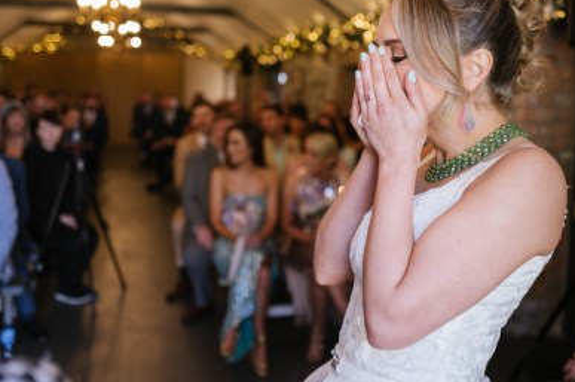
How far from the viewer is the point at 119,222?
9.66 metres

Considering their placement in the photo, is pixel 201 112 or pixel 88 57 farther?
pixel 88 57

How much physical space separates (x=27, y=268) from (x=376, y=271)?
13.5 ft

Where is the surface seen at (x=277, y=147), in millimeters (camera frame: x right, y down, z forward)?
(-89, -370, 6854)

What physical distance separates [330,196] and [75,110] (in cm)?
419

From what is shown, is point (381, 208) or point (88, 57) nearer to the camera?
point (381, 208)

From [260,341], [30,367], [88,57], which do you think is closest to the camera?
[30,367]

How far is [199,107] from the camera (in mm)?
7335

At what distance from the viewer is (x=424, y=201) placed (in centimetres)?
139

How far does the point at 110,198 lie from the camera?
1179cm

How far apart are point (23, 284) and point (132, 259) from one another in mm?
3103

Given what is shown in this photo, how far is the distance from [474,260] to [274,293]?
4764 mm

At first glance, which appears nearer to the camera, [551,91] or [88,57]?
[551,91]

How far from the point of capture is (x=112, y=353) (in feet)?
15.7

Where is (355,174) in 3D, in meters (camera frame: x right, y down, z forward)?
(0.13, -0.03, 1.54)

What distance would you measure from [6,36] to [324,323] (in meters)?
15.9

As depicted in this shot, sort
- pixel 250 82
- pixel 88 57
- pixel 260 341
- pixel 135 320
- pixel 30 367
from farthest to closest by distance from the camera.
1. pixel 88 57
2. pixel 250 82
3. pixel 135 320
4. pixel 260 341
5. pixel 30 367

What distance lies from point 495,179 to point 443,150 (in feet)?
0.73

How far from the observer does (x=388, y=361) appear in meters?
1.37

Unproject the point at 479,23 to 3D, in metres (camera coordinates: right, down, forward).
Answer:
(0.32, -0.28, 1.32)

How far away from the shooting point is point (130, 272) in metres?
6.95

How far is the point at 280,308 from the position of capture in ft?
17.6

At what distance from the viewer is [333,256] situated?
1570 millimetres
